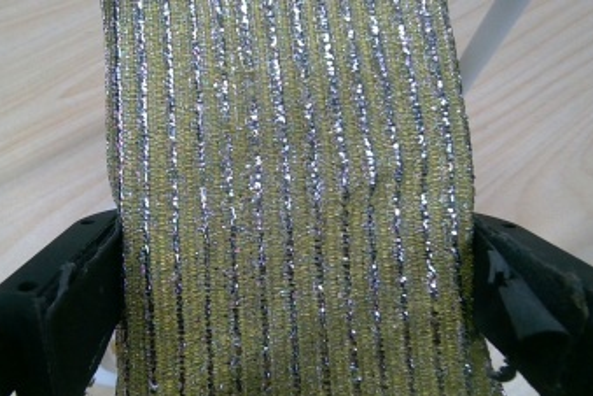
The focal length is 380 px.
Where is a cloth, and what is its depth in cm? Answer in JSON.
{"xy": [291, 165], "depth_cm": 8.2}
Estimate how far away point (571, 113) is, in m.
0.187
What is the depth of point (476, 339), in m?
0.080
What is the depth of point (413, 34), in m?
0.087
